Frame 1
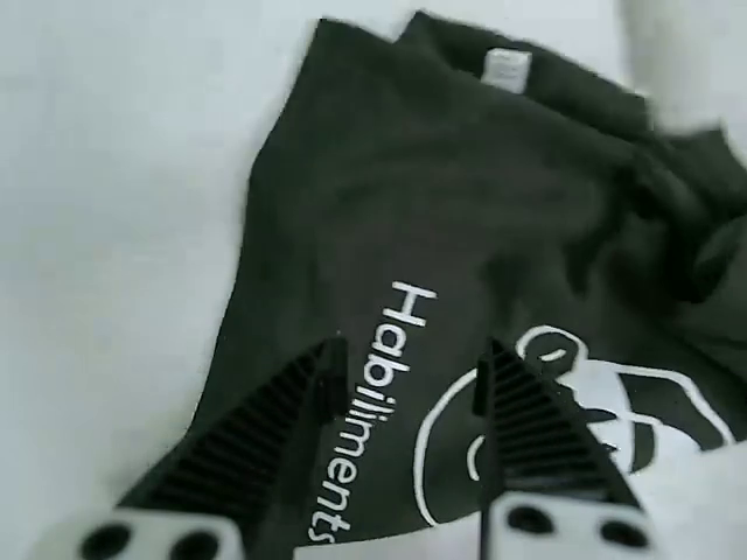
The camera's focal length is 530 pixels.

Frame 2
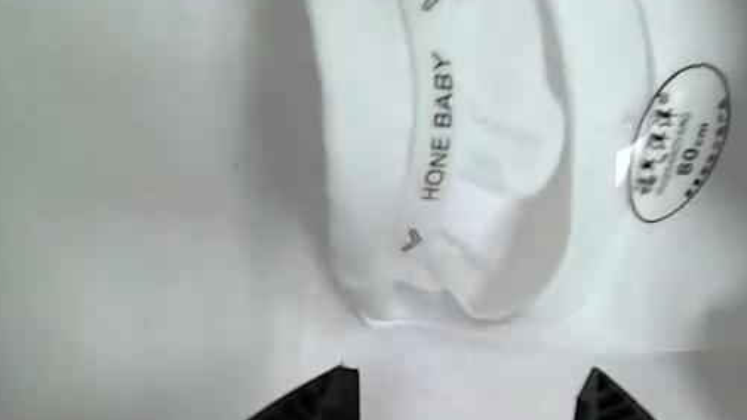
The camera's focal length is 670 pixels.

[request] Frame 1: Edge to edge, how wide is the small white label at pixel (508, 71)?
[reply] 1.8 cm.
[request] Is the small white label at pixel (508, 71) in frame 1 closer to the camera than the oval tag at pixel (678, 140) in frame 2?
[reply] No.
